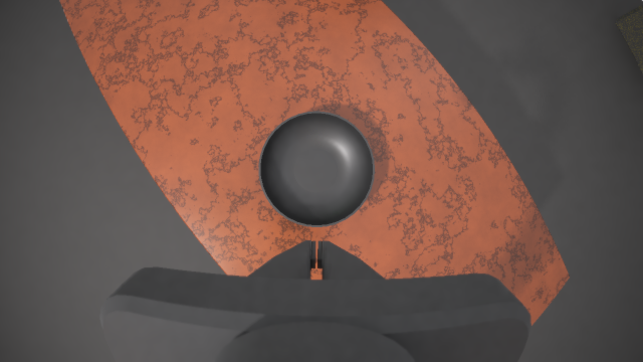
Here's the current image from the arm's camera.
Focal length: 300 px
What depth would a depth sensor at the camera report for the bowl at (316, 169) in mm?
474
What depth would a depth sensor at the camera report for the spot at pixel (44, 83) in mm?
1134
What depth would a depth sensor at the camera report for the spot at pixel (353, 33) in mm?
490
